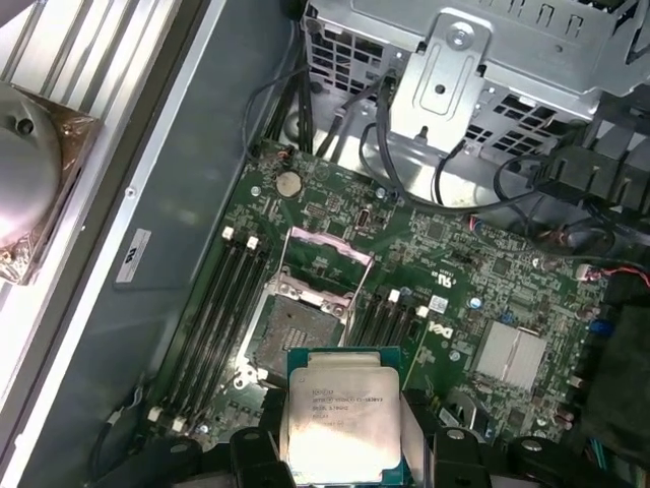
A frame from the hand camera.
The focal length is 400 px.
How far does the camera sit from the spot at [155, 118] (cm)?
17.9 centimeters
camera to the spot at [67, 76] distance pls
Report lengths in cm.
36.4 centimeters
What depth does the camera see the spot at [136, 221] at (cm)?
20.1 centimeters
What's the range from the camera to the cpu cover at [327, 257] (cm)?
32.2 centimeters
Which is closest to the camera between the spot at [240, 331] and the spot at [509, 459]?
The spot at [509, 459]
